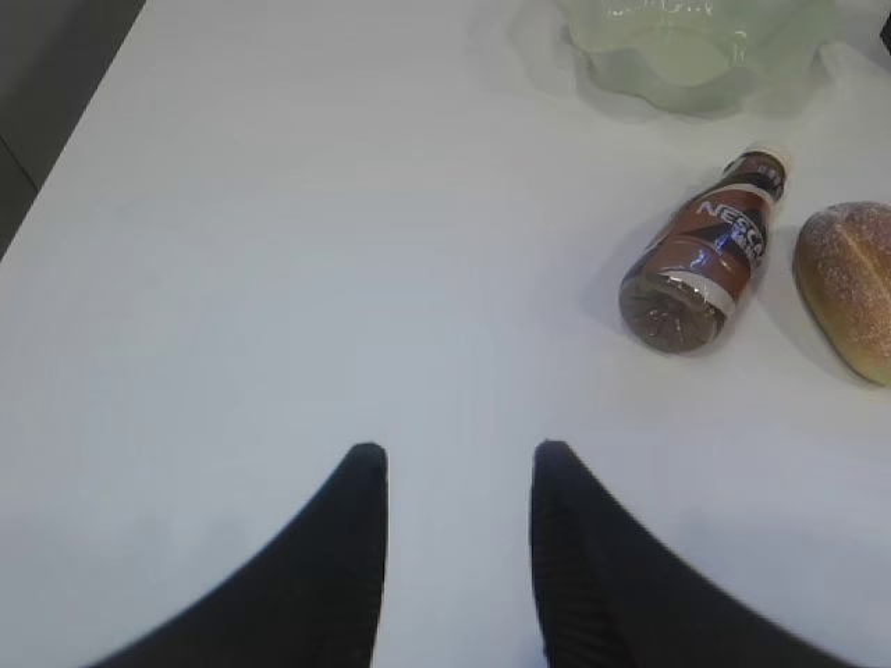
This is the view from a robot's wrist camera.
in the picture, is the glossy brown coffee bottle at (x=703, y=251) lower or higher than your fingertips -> higher
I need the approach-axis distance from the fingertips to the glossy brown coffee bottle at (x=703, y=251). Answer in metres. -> about 0.253 m
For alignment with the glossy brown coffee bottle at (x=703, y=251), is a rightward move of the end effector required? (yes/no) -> yes
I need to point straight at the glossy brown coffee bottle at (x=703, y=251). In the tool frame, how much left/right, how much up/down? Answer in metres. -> 0.133 m to the right; 0.029 m down
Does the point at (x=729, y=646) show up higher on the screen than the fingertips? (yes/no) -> no
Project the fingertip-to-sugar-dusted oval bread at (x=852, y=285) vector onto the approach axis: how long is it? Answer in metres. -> about 0.244 m
